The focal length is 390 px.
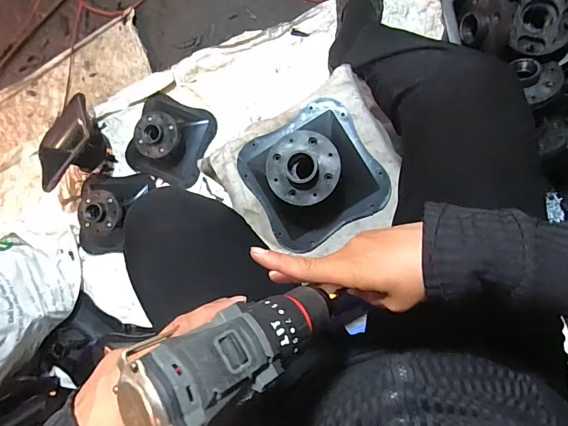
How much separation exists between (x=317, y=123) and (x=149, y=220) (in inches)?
10.74

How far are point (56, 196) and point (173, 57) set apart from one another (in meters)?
0.431

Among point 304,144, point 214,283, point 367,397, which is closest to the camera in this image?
point 367,397

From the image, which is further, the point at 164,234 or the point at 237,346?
the point at 164,234

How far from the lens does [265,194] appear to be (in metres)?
0.576

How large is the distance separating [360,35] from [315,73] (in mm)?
162

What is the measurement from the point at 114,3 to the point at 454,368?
1016mm

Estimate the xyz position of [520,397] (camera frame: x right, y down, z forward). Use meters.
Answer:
(0.206, 0.160, 0.336)

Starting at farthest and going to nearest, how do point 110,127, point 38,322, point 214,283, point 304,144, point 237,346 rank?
point 110,127
point 38,322
point 214,283
point 304,144
point 237,346

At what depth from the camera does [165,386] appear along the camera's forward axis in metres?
0.197

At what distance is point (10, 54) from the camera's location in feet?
3.199

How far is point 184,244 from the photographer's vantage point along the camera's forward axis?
1.805 feet

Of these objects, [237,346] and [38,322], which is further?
[38,322]

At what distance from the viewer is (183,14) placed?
2.885ft

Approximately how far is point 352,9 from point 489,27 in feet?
1.012

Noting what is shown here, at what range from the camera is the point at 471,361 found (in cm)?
35.9

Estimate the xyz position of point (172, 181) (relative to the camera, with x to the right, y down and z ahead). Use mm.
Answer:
(-249, -73, 873)

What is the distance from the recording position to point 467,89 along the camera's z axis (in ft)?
1.289

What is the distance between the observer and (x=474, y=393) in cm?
32.7

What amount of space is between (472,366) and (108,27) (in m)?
1.002

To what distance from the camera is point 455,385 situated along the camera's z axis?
332 mm

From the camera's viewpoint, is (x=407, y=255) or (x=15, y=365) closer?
(x=407, y=255)

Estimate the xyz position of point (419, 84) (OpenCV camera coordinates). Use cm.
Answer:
(15.7, -14.9, 43.6)
